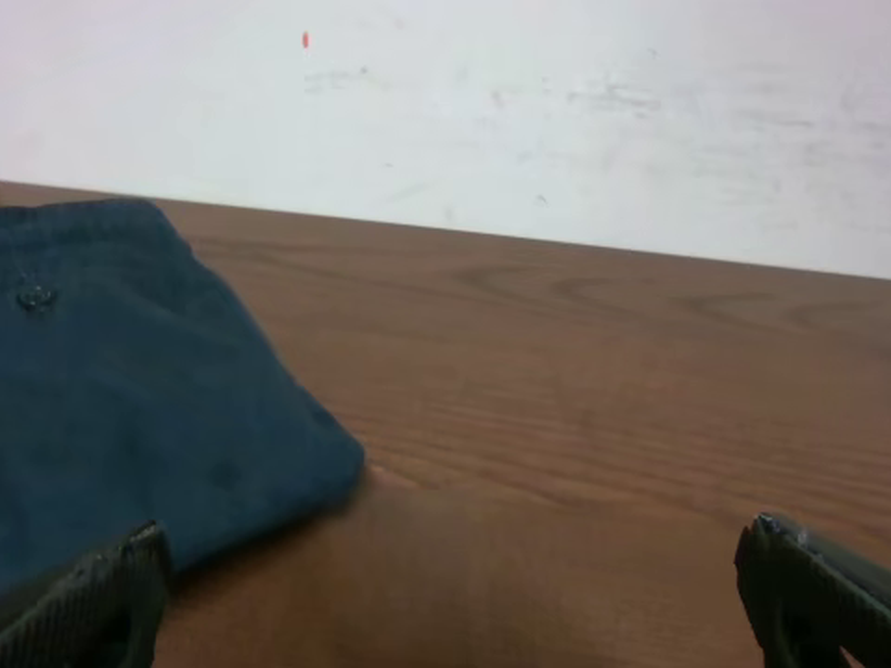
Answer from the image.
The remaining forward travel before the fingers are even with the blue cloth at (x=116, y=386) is 14 centimeters.
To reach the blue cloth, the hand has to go left.
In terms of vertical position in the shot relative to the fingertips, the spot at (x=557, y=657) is further down.
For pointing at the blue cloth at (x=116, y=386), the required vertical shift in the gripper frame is down.
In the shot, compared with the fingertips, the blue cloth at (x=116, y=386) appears higher.
